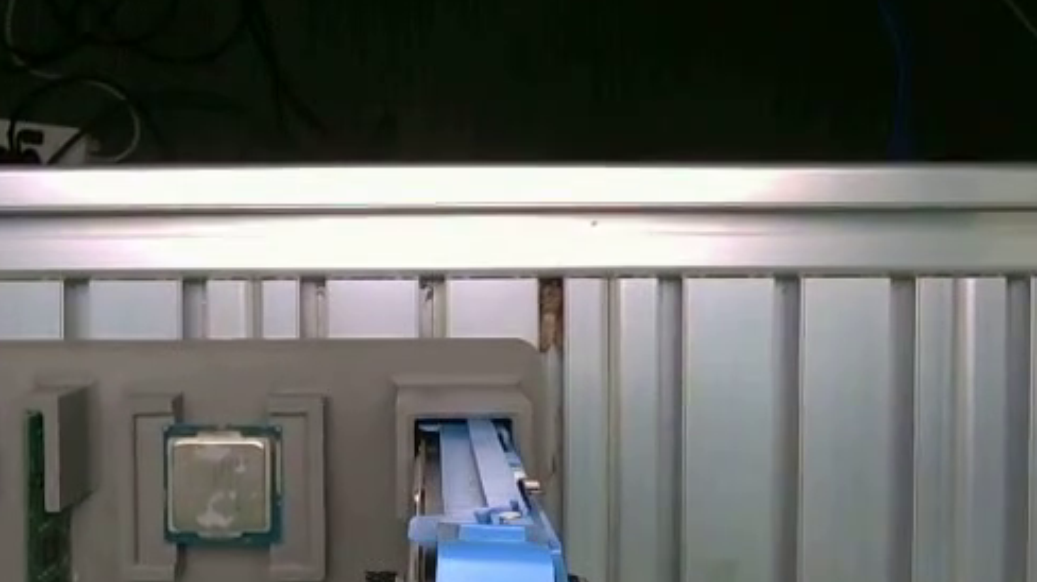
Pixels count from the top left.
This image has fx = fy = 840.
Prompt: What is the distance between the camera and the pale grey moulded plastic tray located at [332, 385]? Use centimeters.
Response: 27.3 cm

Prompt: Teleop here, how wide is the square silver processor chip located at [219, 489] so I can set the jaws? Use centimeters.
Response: 3.7 cm

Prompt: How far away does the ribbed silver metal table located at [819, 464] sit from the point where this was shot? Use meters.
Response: 0.285 m

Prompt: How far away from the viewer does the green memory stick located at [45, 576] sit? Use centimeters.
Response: 25.7 cm

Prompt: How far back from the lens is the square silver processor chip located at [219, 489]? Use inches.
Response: 10.3 in

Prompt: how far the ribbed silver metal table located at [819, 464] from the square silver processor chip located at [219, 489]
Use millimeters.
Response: 199 mm

